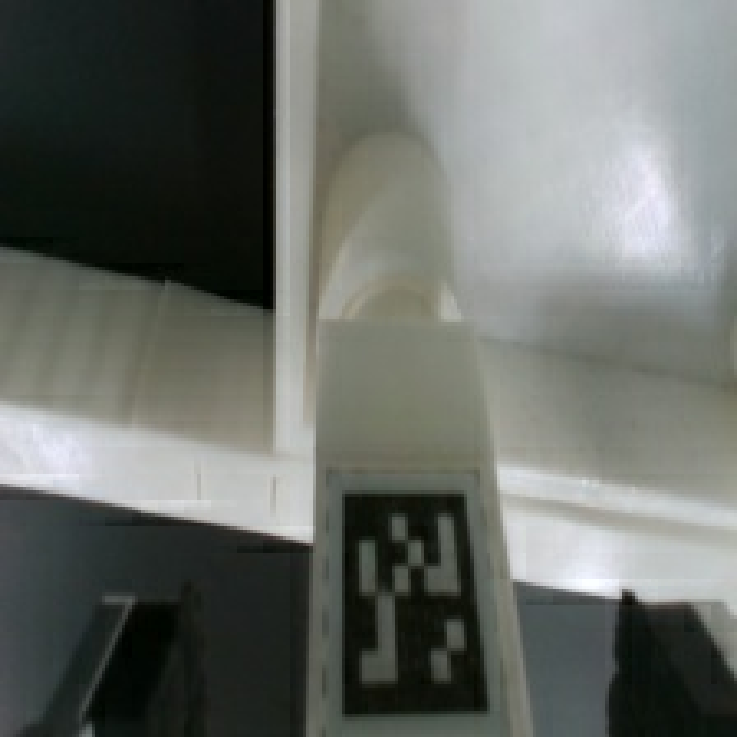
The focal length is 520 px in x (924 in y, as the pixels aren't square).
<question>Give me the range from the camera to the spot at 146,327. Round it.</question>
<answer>About 14 cm.</answer>
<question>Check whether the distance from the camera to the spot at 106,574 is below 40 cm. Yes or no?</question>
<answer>Yes.</answer>
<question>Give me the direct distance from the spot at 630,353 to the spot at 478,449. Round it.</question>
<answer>About 9 cm.</answer>
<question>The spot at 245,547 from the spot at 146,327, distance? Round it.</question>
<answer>About 8 cm.</answer>
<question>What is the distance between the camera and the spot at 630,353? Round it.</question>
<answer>About 16 cm.</answer>
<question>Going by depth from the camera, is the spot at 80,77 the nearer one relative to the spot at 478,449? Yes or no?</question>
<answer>No.</answer>
